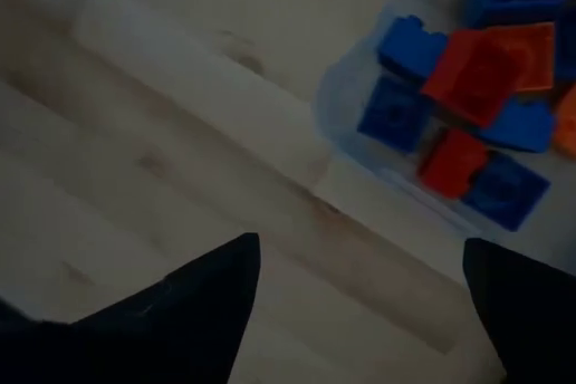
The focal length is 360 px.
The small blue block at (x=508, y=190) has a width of 1.4 inches.
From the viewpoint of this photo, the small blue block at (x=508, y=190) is 7.4 inches away.
